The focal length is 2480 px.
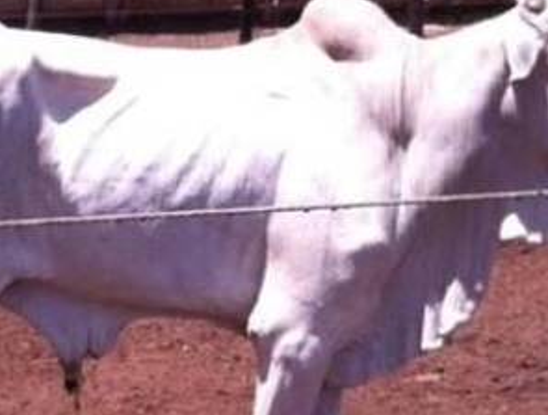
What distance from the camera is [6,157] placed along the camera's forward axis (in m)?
6.64

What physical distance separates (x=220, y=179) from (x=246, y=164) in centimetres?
9

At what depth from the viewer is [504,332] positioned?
35.0 ft

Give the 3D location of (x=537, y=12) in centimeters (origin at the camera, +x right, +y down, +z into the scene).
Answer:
(73, -54, 688)

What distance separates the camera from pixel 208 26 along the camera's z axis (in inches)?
994

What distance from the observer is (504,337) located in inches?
416

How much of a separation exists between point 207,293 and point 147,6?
18617mm

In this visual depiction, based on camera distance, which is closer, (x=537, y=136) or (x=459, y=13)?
(x=537, y=136)

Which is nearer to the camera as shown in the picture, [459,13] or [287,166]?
[287,166]

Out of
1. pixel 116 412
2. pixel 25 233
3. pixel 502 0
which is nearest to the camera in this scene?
pixel 25 233

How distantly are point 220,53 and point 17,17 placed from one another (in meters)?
18.0

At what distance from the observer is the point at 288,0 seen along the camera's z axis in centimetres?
2561

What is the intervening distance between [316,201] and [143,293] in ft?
1.75

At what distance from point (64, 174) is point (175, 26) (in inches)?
730

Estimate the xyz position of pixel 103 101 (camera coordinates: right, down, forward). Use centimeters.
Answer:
(-47, -29, 675)

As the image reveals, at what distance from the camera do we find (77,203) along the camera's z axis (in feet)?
21.8

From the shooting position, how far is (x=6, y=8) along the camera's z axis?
24835 millimetres

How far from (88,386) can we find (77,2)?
15.3 metres

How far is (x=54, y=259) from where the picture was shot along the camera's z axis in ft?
21.9

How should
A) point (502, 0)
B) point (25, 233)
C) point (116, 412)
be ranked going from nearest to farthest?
point (25, 233)
point (116, 412)
point (502, 0)

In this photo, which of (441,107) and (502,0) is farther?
(502,0)

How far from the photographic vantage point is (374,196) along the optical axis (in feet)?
22.4

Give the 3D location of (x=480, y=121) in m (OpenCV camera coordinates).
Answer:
(0.58, -0.24, 6.95)
